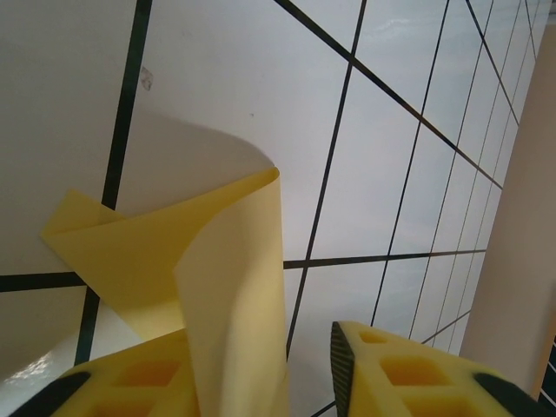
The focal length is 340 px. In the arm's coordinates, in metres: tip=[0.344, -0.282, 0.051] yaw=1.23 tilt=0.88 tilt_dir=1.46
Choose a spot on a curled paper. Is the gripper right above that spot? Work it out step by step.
Curled paper: pixel (157, 252)
Where the gripper would land: (191, 287)
Offset right in the picture: about -0.014 m
Offset up in the picture: about 0.017 m
Picture right, in the arm's axes = (cos(yaw), sin(yaw)) = (cos(1.23), sin(1.23)) = (0.334, 0.942)
Picture up, in the arm's axes = (-sin(yaw), cos(yaw)) = (-0.942, 0.334)
Move = offset right * picture right + offset up * picture up = -0.014 * (0.334, 0.942) + 0.017 * (-0.942, 0.334) = (-0.021, -0.008) m
Goal = tip + move = (0.344, -0.282) + (-0.021, -0.008) = (0.323, -0.290) m
Distance to move = sqrt((-0.021)^2 + (-0.008)^2) = 0.022 m
Lined up (within 0.02 m)? 0.022 >= 0.02, so no
